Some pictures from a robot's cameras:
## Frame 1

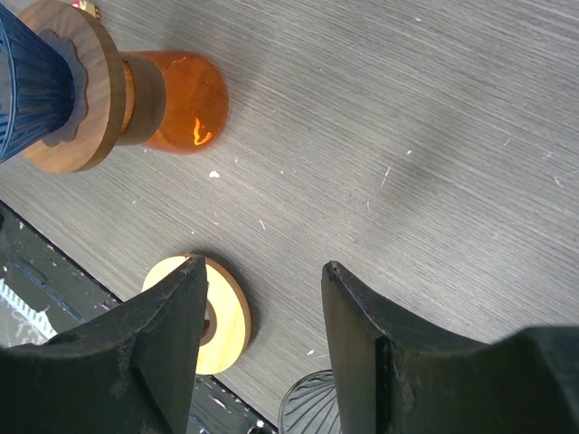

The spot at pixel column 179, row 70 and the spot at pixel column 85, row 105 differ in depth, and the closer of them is the spot at pixel column 85, row 105.
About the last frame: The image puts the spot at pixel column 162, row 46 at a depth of 0.357 meters.
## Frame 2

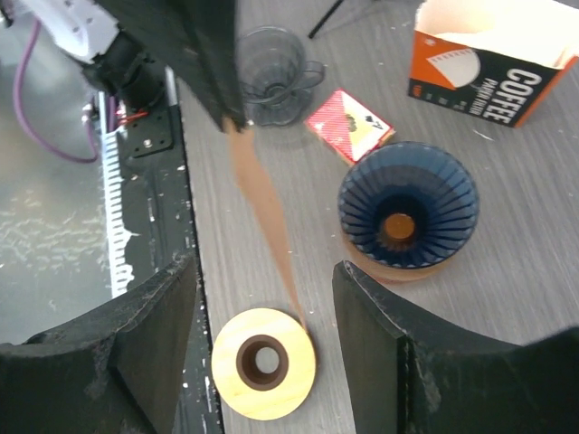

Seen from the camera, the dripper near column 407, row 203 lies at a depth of 0.343 meters.
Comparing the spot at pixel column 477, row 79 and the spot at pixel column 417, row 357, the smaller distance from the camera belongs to the spot at pixel column 417, row 357.
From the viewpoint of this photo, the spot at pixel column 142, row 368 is 0.087 meters away.
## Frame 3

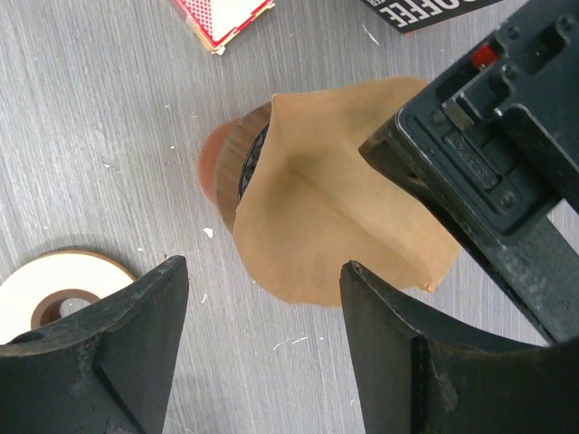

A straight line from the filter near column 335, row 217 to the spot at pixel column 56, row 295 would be 0.243 meters long.
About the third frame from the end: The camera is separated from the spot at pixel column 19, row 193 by 0.472 meters.
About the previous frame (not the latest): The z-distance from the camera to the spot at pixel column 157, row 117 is 0.566 meters.
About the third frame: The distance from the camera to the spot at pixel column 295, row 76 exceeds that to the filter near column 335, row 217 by 0.157 meters.
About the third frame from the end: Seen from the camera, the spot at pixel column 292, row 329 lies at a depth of 0.359 meters.
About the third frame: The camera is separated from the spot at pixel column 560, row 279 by 0.120 meters.
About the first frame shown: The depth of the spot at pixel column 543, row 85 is 0.257 meters.
